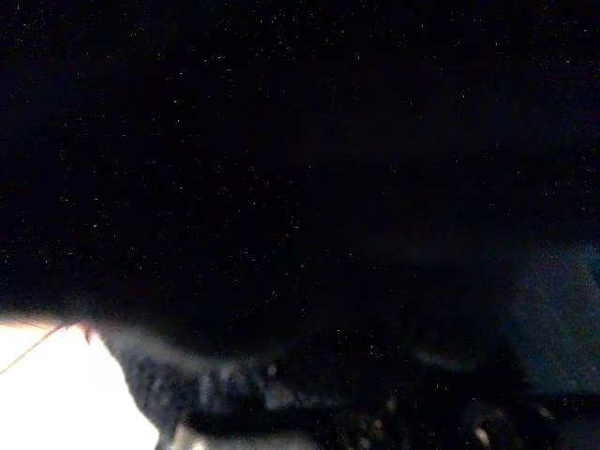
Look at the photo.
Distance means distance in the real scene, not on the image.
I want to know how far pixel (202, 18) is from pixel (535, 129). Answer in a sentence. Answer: It's about 7.0 cm.
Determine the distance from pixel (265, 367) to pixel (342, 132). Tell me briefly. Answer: Best guess: 4.7 cm.
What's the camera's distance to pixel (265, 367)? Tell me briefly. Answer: Roughly 6.7 cm.
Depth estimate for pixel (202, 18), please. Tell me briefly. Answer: Maybe 7.3 cm.
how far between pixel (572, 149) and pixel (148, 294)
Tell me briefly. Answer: ~8.6 cm
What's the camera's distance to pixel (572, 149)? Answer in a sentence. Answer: I'd say 7.4 cm.
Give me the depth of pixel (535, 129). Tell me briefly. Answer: Depth: 7.6 cm.
